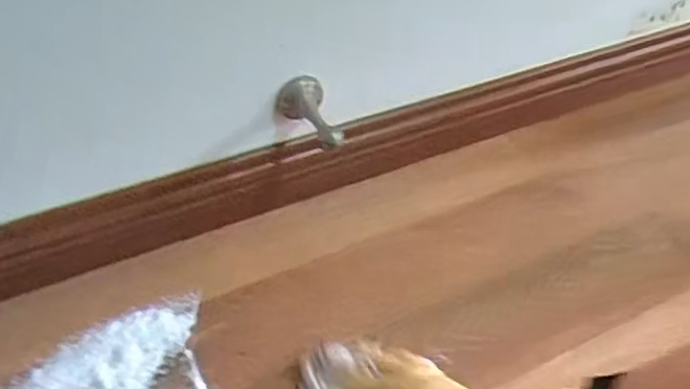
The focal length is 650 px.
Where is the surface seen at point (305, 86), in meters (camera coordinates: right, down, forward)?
(-0.037, -0.102, 0.614)

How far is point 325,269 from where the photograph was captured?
0.646 metres

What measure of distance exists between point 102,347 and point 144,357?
0.039 m

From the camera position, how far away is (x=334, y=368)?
0.561 metres

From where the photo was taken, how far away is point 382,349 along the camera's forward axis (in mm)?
587

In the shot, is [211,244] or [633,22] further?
[633,22]

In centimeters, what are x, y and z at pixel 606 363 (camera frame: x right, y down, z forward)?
(24.0, 15.5, 59.5)

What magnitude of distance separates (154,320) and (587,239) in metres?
0.462

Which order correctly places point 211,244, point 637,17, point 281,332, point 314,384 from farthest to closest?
1. point 637,17
2. point 211,244
3. point 281,332
4. point 314,384

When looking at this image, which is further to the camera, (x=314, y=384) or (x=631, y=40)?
(x=631, y=40)

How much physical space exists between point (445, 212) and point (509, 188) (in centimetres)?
9.1

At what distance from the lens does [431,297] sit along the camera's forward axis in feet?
2.113

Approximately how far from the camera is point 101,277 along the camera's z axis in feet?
2.099

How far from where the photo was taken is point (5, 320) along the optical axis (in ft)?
1.942

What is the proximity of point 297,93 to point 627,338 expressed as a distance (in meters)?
0.390

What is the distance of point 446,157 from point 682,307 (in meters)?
0.291

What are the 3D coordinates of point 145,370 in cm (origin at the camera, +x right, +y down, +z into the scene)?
(-17.3, 15.3, 56.4)

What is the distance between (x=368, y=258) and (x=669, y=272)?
0.325 metres

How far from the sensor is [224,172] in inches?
25.05

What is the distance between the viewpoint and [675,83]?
35.60 inches

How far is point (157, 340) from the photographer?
1.915ft

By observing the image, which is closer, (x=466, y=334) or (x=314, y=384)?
(x=314, y=384)

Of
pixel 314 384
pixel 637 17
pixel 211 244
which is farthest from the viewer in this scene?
pixel 637 17
